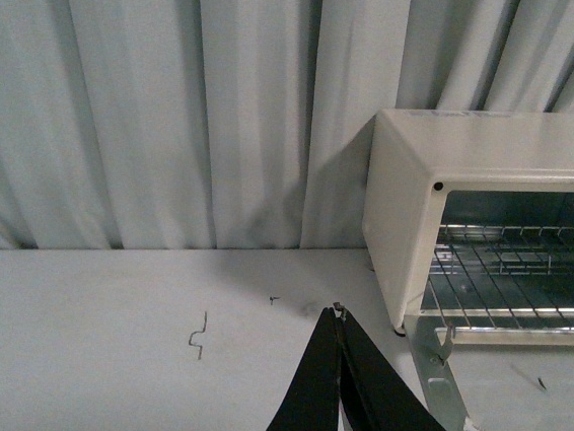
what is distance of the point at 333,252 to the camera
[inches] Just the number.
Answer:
22.7
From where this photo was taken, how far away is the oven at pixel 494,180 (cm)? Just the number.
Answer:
32.2
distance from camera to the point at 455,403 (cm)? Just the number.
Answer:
31.6
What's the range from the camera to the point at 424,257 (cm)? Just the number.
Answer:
36.4
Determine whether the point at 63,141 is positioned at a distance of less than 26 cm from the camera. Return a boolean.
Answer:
false
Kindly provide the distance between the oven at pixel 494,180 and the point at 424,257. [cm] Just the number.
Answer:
8.9
